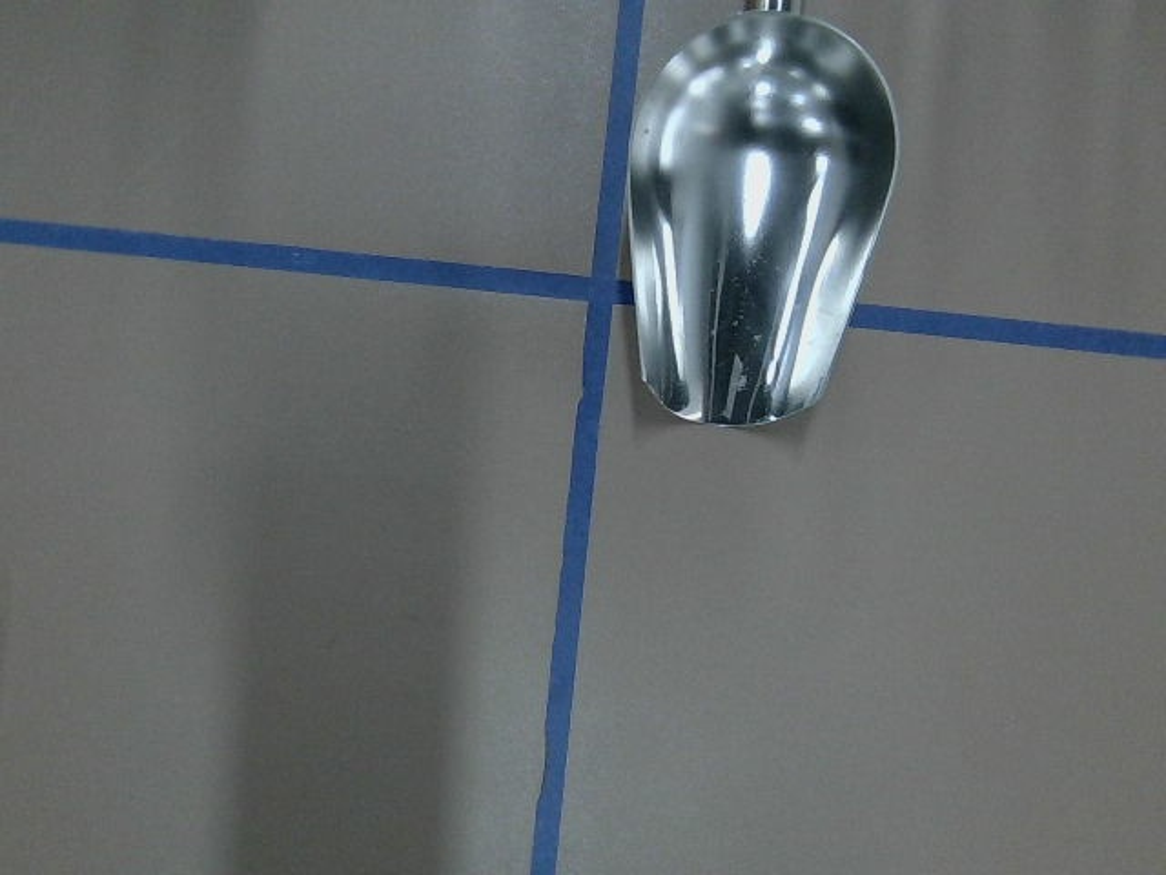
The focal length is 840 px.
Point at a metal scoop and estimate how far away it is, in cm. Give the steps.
Position in the image: (762, 137)
Edge pixels: (631, 212), (882, 212)
Size in the image = 882 − 631 = 251 px
Physical size ≈ 9.1 cm
Distance = focal length × physical size ÷ size in the image = 840 × 9.1 ÷ 251 = 30.5 cm
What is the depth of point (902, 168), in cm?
34.2
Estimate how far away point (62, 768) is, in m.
0.33
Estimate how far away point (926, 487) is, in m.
0.34
